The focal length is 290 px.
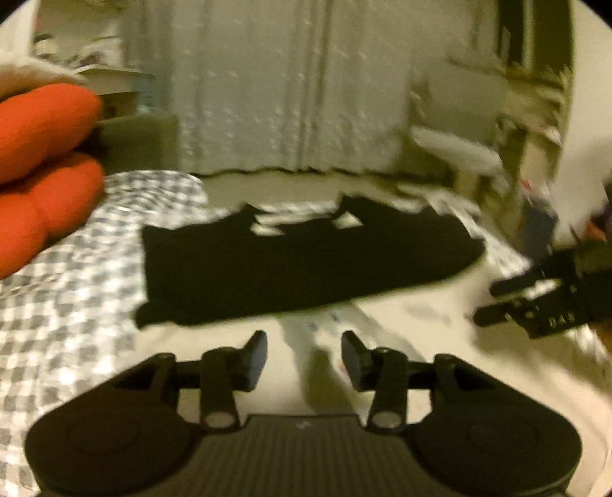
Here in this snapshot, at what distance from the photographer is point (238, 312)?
0.699ft

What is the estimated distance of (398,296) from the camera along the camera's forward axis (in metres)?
0.251

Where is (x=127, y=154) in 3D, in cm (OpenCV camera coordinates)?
(-34.6, -23.1, 45.6)

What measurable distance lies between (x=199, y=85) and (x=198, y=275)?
1.656 meters

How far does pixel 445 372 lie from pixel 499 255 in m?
0.369

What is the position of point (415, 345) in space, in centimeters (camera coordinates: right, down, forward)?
(8.7, 5.8, 20.6)

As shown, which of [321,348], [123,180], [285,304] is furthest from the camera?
[123,180]

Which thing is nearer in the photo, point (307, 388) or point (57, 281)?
point (307, 388)

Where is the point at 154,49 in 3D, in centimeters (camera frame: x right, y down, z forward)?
(-88.7, -132.3, 115.3)

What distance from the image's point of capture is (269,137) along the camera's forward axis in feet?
5.466

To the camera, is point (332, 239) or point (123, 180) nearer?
point (332, 239)

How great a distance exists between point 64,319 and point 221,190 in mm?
1439

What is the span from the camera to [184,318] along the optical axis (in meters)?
0.195

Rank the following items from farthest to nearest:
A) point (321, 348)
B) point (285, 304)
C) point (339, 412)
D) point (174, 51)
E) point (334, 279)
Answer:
point (174, 51)
point (334, 279)
point (285, 304)
point (321, 348)
point (339, 412)

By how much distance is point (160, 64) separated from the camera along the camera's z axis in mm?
1216

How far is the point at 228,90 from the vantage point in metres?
1.423

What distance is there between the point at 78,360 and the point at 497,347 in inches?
13.50

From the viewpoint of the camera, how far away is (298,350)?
7.62 inches

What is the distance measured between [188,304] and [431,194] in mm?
1572

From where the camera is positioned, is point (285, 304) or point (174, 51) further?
point (174, 51)

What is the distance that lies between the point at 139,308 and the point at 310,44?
5.929 feet

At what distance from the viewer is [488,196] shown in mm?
1677

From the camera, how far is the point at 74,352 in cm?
16.1
